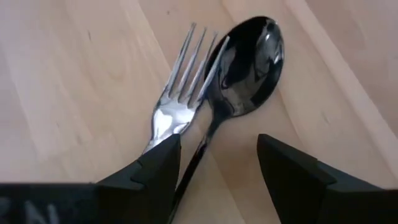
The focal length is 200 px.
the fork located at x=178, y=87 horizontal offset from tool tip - Left: 22 millimeters
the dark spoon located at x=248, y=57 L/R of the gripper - Right
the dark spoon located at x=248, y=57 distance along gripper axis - 13 millimeters
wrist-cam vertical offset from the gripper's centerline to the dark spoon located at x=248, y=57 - Up: 46 millimeters
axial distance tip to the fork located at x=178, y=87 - 17 millimeters
